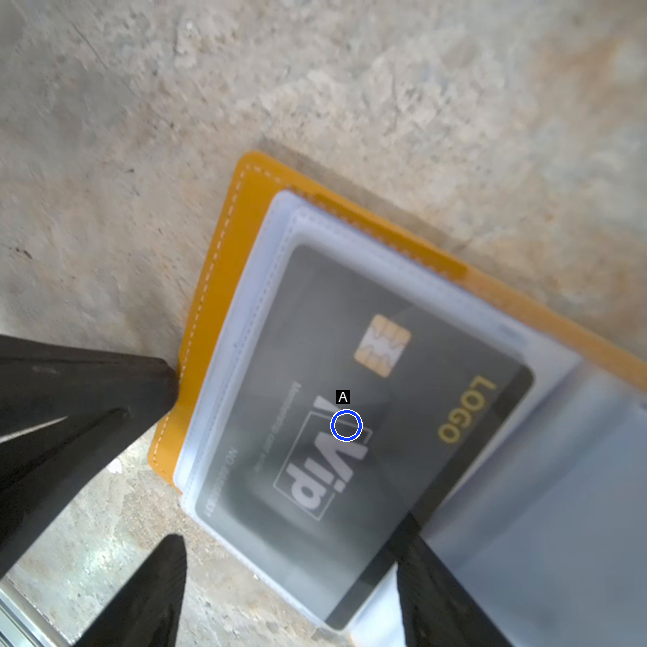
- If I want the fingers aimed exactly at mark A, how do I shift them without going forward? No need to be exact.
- Right 1 centimeter; up 3 centimeters
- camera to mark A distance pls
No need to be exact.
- 9 centimeters
